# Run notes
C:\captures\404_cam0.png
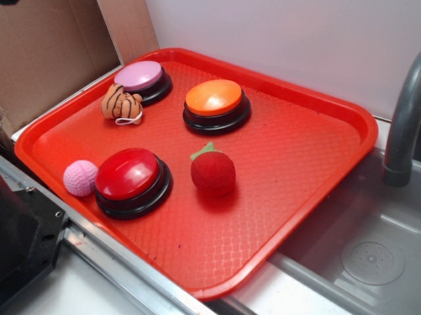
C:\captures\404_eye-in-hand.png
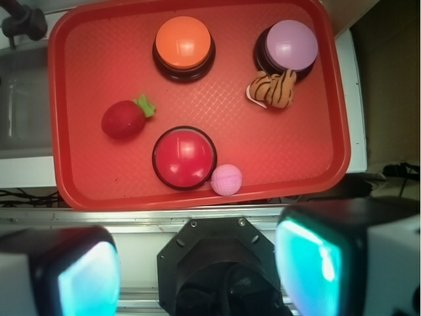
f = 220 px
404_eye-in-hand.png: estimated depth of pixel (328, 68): 29.9 cm
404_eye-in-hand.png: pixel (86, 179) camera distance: 29.5 cm
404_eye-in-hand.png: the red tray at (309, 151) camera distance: 30.0 cm
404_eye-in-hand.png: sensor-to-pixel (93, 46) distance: 30.2 cm
